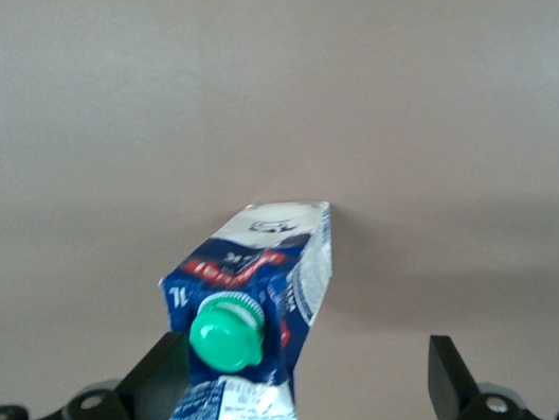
Q1. Give a pixel on a carton, and its distance along the optical axis in inches.
A1. (257, 290), 8 in

